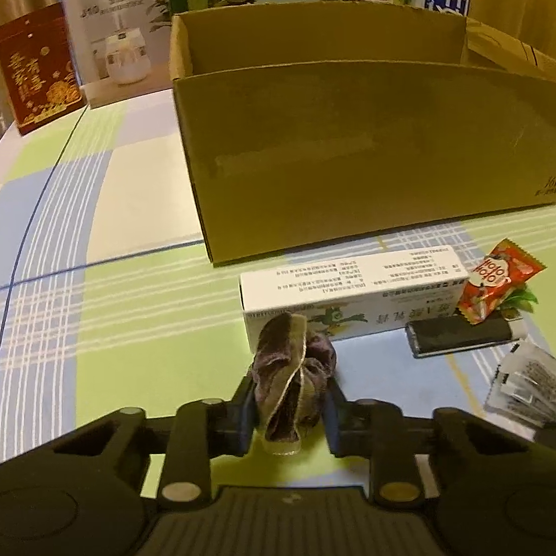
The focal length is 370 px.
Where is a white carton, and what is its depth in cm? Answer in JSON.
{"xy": [350, 289], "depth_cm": 18.8}
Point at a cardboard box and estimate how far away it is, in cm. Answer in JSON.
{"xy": [380, 143], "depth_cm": 19.9}
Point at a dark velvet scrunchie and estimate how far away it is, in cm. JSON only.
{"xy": [295, 377], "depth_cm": 13.3}
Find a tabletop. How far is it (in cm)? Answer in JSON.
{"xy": [66, 277], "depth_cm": 24.2}
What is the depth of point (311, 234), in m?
0.247
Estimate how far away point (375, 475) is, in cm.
6.7
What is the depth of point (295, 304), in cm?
18.3
